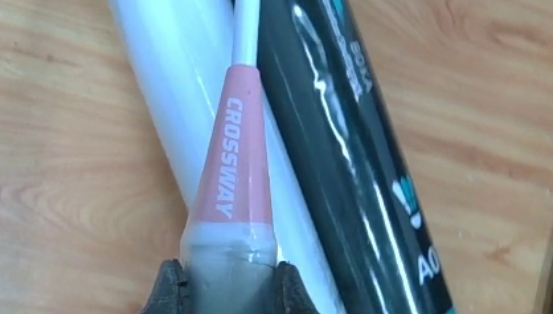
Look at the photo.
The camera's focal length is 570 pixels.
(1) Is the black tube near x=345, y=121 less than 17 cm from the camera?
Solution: nope
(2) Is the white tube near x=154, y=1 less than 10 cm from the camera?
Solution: nope
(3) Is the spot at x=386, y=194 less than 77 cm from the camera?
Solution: yep
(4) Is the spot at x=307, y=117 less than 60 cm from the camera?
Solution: yep
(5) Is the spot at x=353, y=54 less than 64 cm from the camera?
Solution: yep
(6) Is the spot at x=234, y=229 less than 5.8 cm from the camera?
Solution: nope
